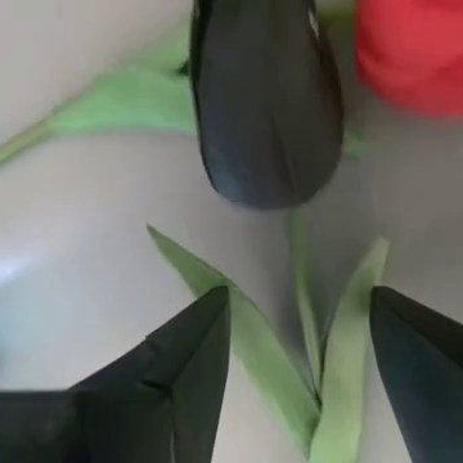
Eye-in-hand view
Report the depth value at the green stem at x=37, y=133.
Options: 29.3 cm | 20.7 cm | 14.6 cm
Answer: 14.6 cm
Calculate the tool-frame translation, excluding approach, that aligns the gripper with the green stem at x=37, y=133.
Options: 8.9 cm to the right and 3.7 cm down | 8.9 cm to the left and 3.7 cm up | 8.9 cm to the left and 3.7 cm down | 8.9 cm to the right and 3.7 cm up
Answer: 8.9 cm to the left and 3.7 cm up
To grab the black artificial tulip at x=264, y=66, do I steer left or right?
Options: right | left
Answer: left
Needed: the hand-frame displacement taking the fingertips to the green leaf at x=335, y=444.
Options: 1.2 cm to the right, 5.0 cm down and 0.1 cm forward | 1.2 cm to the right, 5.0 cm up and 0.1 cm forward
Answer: 1.2 cm to the right, 5.0 cm down and 0.1 cm forward
